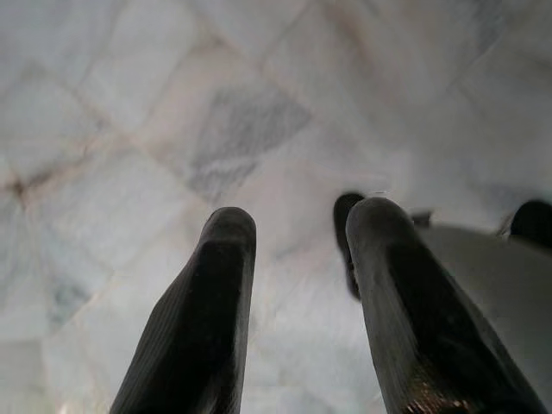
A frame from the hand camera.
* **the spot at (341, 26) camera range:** 60.6 cm
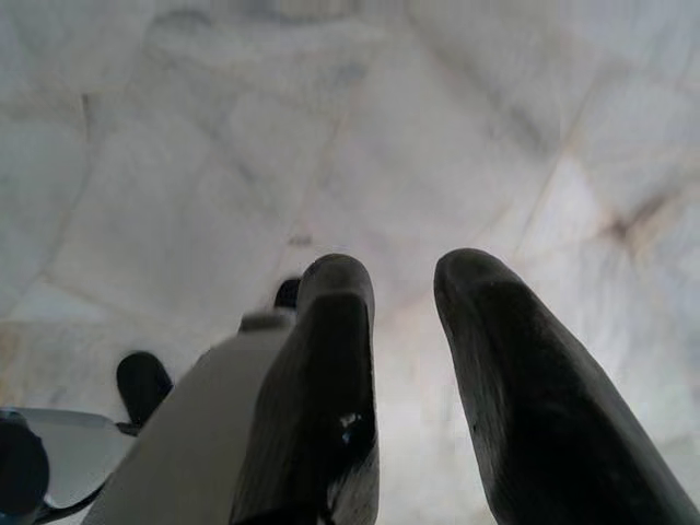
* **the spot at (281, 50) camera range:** 64.8 cm
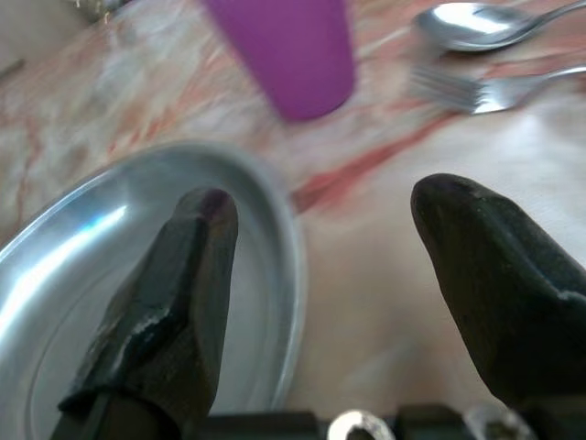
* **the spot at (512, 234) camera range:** 6.5 cm
